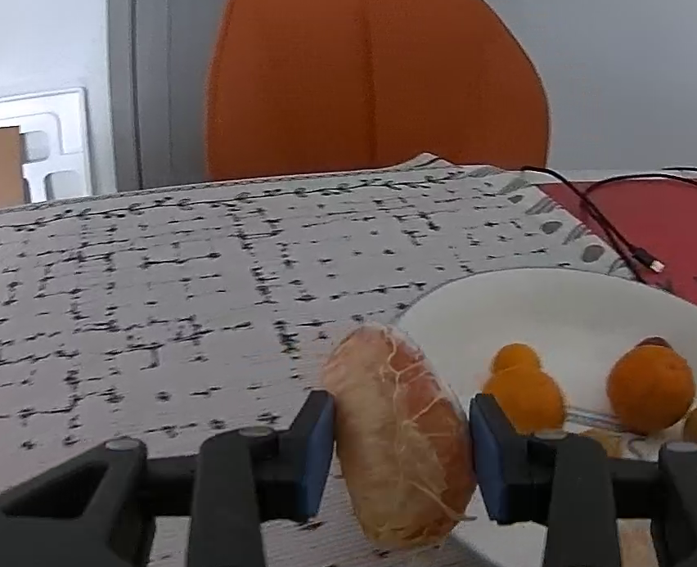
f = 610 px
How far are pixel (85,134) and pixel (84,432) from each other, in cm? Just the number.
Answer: 144.7
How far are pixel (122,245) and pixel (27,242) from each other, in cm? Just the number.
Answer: 7.5
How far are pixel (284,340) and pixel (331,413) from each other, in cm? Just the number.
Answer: 17.8
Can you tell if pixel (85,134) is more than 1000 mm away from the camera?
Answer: Yes.
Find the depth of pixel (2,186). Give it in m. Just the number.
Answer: 1.418
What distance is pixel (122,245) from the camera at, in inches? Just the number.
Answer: 14.9
